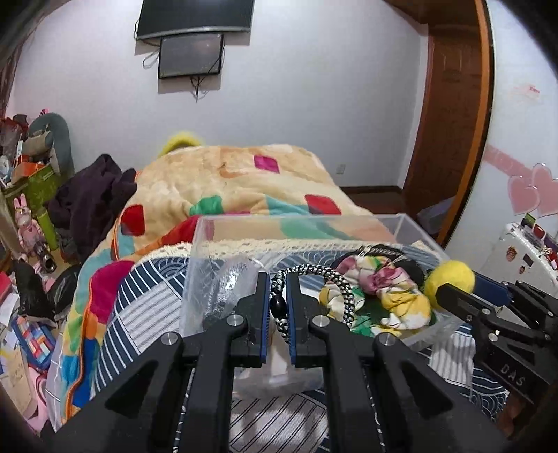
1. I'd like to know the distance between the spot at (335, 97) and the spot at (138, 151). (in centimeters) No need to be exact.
approx 148 centimeters
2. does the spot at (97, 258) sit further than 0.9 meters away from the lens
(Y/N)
N
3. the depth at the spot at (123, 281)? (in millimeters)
Estimated at 213 millimeters.
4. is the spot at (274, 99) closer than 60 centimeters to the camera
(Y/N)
N
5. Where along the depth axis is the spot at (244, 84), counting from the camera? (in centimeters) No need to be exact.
I'd estimate 116 centimeters.
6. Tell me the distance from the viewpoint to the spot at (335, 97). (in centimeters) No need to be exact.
I'd estimate 138 centimeters.
